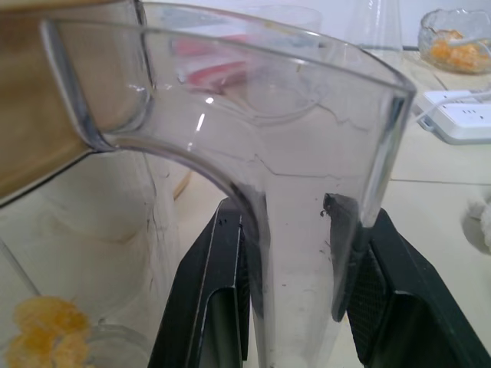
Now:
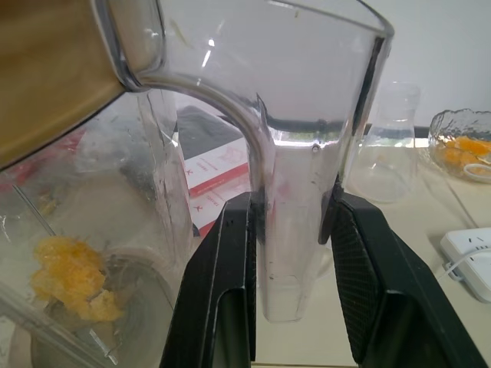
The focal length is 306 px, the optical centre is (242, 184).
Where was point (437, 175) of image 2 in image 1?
[425, 68]
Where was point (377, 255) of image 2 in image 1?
on the gripper
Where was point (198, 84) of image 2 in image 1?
moved
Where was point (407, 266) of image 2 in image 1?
on the gripper
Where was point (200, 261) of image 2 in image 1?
on the gripper
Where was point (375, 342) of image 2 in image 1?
on the gripper
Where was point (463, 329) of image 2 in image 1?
on the gripper
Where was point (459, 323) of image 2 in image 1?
on the gripper
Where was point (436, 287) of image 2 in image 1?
on the gripper
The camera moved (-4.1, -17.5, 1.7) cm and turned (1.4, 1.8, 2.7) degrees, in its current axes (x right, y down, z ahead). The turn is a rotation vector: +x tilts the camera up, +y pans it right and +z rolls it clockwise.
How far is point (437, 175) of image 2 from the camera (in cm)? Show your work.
Same point in image 1: (425, 68)
Lens distortion: small
Without the rotation = (425, 68) rotated by (-1.4, -1.8, -2.7) degrees = (405, 70)
Disparity in y = 70 − 175 = -105 px
Pixels from centre = 70 − 184 = -114 px
Depth = (focal length × move down − pixels from centre × move ahead) ÷ disparity = (306 × (-17.5) − (-114) × 1.7) ÷ (-105) = (-5355 − (-193.8)) ÷ (-105) = -5161.2 ÷ (-105) = 49.2 cm
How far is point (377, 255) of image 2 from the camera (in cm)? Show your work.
Same point in image 1: it moves with the camera, so can't triangulate
Depth ≈ 6.4 cm
